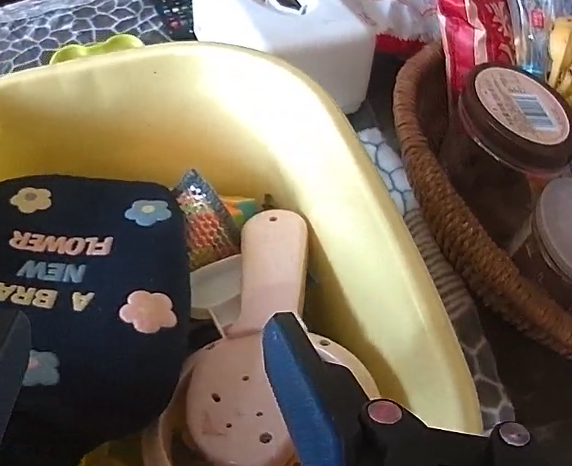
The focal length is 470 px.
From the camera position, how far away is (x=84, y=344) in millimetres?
152

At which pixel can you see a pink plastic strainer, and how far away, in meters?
[249, 374], 0.170 meters

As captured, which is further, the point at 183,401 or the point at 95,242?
the point at 95,242

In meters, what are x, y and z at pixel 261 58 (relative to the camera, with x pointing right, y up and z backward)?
(-0.009, 0.085, -0.221)

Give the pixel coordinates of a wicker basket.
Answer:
(426, 174)

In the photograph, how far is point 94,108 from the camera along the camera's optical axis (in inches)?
8.94

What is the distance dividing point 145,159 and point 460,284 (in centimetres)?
24.2

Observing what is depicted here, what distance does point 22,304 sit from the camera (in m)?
0.160

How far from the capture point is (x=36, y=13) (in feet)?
1.661

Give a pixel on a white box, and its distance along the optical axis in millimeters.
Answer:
(280, 20), 348 millimeters

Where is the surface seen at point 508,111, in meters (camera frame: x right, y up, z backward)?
(0.161, 0.077, -0.298)

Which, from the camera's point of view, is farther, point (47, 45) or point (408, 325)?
point (47, 45)

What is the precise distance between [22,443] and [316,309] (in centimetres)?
15.6

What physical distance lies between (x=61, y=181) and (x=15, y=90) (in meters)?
0.054

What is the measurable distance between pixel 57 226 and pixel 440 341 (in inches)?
6.64

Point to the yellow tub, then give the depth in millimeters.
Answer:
(388, 220), 174 millimeters

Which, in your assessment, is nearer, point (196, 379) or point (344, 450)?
point (344, 450)

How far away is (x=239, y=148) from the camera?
25.4 centimetres

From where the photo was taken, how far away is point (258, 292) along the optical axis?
201 mm

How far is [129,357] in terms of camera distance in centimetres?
15.2

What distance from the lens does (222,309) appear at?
0.663 feet
